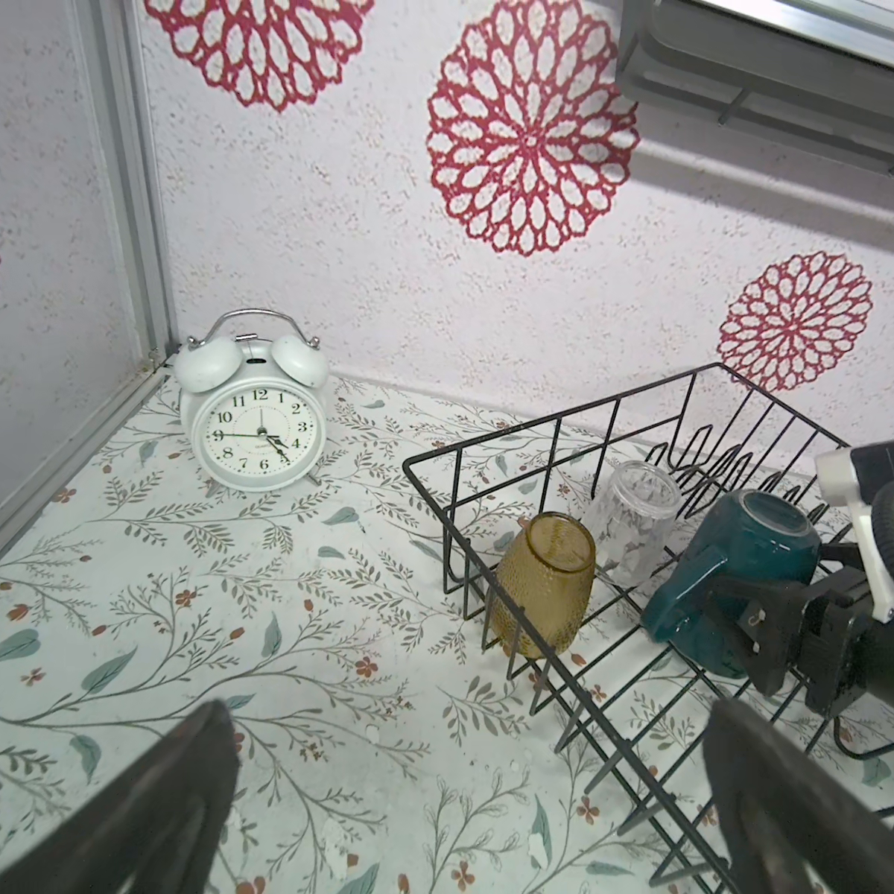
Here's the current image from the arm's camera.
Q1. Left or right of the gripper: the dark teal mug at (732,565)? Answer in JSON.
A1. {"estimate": "right"}

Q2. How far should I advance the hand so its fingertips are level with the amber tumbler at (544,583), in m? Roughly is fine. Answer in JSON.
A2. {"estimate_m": 0.18}

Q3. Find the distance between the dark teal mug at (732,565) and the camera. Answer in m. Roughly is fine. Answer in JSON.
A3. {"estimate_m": 0.33}

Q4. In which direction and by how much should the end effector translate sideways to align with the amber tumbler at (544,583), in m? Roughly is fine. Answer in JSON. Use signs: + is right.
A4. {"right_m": 0.04}

